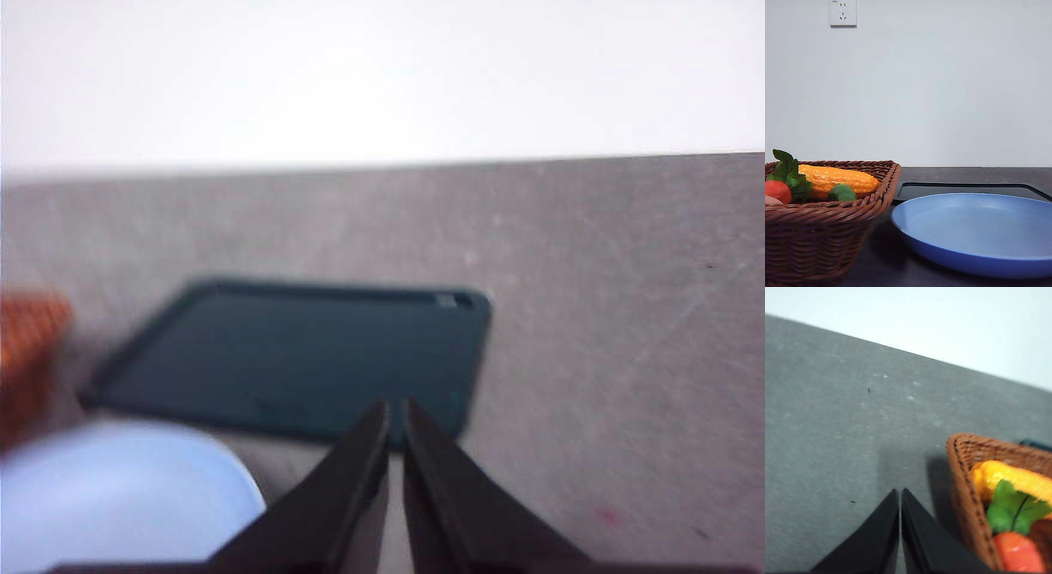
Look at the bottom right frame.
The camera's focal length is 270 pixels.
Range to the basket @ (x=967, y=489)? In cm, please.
23.1
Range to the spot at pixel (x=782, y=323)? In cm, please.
64.1
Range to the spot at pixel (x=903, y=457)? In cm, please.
35.4
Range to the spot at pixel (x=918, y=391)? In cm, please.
54.6
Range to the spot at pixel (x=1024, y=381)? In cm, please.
82.7
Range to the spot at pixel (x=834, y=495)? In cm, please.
27.0
